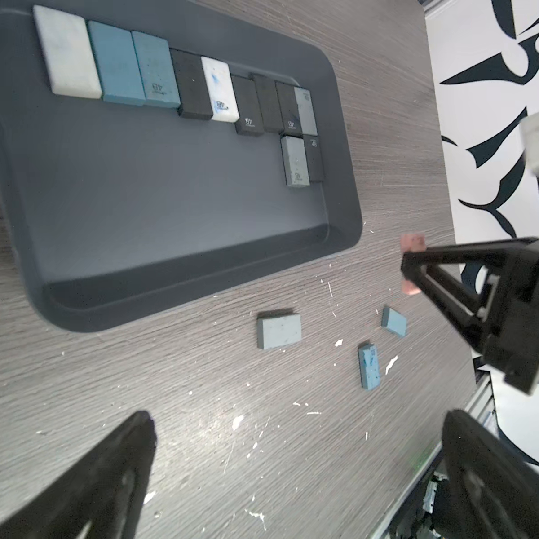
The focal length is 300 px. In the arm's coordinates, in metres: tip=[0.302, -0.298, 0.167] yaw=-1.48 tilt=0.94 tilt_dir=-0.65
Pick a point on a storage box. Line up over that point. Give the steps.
Storage box: at (156, 209)
Spot straight below the gripper: (142, 369)
Gap right in the picture ≈ 0.000 m
Gap up in the picture ≈ 0.103 m
Picture right, in the arm's axes = (cos(yaw), sin(yaw)) = (cos(-1.48), sin(-1.48)) = (0.091, -0.996)
Picture up, in the arm's axes = (-sin(yaw), cos(yaw)) = (0.996, 0.091)
Move = gap right × picture right + gap up × picture up = 0.000 × (0.091, -0.996) + 0.103 × (0.996, 0.091) = (0.103, 0.009) m
Goal = tip + move = (0.302, -0.298) + (0.103, 0.009) = (0.405, -0.289) m
Distance to move = √(0.103² + 0.009²) = 0.103 m
Lined up before the move (within 0.02 m)? 0.103 ≥ 0.02, so no
